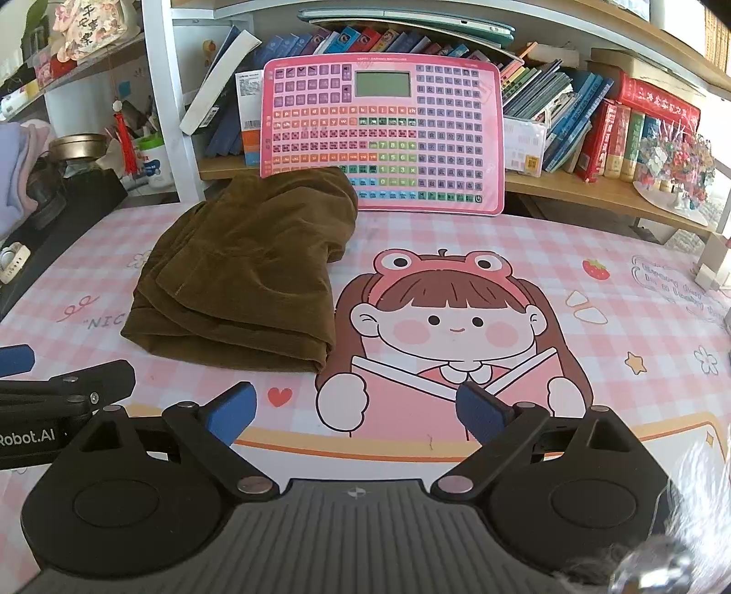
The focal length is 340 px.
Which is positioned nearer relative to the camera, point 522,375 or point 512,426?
point 512,426

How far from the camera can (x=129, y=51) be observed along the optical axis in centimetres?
52.5

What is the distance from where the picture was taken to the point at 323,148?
15.40 inches

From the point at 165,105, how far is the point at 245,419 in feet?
1.56

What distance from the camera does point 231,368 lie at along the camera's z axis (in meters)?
0.24

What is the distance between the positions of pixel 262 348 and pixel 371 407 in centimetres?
8.2

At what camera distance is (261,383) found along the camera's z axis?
0.750ft

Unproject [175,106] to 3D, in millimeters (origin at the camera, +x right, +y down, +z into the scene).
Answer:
(-249, -278, 374)

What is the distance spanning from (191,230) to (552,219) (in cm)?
44.9

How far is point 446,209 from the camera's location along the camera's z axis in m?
0.40

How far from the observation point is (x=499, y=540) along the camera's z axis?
4.1cm

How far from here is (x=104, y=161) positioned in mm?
514

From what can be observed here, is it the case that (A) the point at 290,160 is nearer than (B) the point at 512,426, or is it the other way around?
(B) the point at 512,426

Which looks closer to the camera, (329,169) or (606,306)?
(606,306)

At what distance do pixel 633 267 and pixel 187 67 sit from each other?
0.70m

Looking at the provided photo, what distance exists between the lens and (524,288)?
0.30m

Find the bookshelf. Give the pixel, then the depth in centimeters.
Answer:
(594, 192), 40.1 centimeters

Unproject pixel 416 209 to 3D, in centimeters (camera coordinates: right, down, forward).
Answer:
(7.8, -11.7, 40.6)
